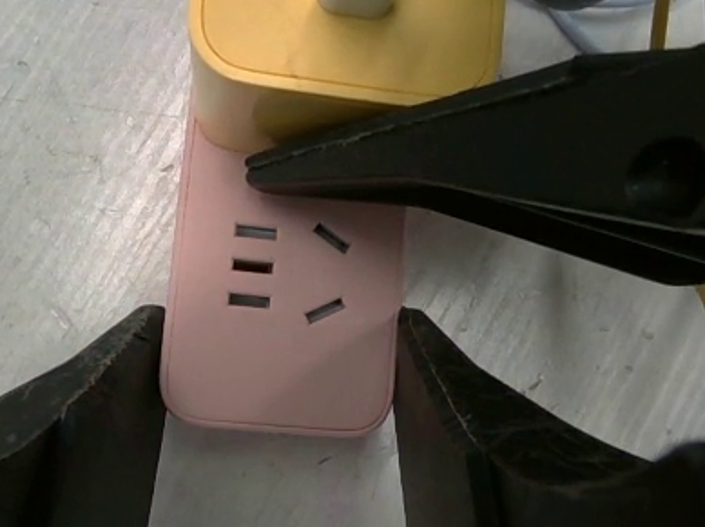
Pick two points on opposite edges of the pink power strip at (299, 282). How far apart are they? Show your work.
Physical size ≈ 4.3 cm
Edges: (173, 269), (401, 294)
Size in pixels = √((401 - 173)² + (294 - 269)²) = 229 px
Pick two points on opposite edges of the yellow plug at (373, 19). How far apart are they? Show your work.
Physical size ≈ 4.3 cm
Edges: (189, 19), (502, 19)
Size in pixels = 502 - 189 = 313 px
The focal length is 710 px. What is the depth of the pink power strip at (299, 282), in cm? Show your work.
Distance from the camera = focal length × physical size / size in pixels = 710 × 4.3 / 229 = 13.3 cm
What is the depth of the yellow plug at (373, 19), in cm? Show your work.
Distance from the camera = focal length × physical size / size in pixels = 710 × 4.3 / 313 = 9.8 cm
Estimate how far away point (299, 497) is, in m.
0.156
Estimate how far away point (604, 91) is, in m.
0.070
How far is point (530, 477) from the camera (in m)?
0.061
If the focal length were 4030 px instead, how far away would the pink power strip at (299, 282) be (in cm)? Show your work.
Distance from the camera = focal length × physical size / size in pixels = 4030 × 4.3 / 229 = 75.7 cm
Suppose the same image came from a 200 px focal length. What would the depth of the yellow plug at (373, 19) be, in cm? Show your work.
Distance from the camera = focal length × physical size / size in pixels = 200 × 4.3 / 313 = 2.7 cm
